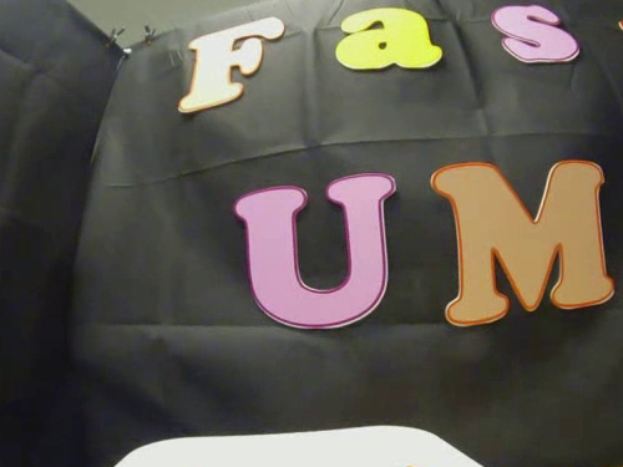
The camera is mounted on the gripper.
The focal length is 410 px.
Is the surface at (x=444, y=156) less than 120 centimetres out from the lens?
yes

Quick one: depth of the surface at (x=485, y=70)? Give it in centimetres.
68.6 centimetres

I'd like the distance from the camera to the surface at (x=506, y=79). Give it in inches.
26.2 inches

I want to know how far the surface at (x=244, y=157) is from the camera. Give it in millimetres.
763 millimetres

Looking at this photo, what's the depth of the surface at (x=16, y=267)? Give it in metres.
0.581 metres

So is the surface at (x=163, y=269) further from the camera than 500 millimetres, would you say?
yes

